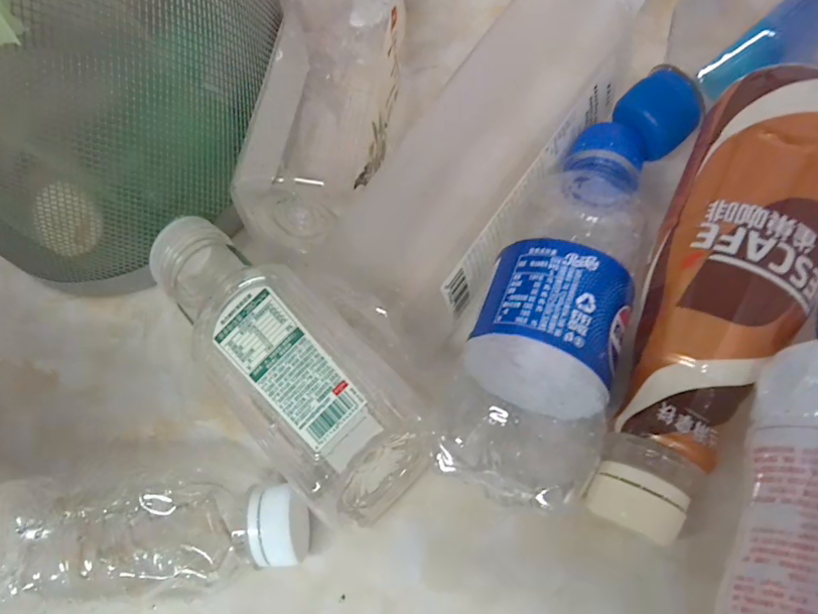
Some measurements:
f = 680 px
Turned upside down by a half turn, would the image show the blue cap at (657,109) in its left half?
Options: no | yes
yes
To decrease the gap between the blue cap at (657,109) and the white-labelled bottle at (314,390) by moving only the blue cap at (657,109), do I sweep it right or left in the image?
Options: left | right
left
